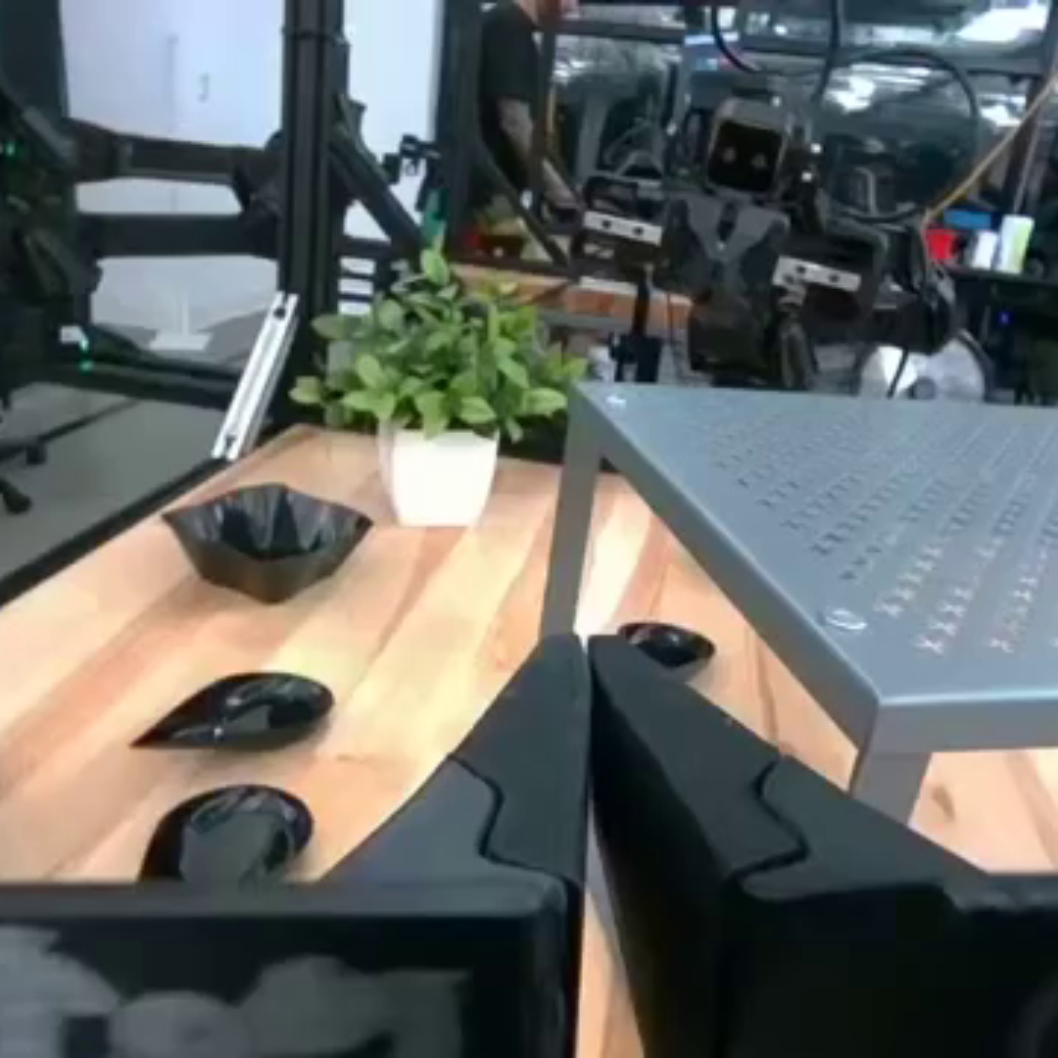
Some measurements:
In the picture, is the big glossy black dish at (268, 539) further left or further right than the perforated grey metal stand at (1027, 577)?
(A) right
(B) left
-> B
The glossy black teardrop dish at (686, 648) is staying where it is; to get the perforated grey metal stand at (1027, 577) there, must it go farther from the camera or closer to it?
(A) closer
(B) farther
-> B
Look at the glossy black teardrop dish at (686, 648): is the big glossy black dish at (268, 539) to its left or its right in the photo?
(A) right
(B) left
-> B
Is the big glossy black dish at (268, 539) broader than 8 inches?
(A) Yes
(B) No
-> B
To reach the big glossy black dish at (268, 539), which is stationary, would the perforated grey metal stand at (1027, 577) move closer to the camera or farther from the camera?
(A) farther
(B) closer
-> A
